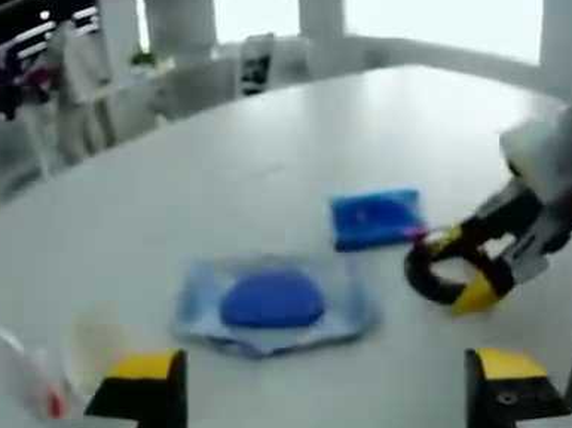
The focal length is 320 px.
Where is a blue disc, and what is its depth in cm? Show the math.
Pixel: (281, 296)
Endpoints: (223, 298), (323, 298)
Apparent size = 323 − 223 = 100 px
Actual size ≈ 10.7 cm
Distance = focal length × actual size / apparent size = 320 × 10.7 / 100 = 34.2 cm
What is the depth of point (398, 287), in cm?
34.6
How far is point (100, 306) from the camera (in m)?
0.32
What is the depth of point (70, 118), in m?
1.78
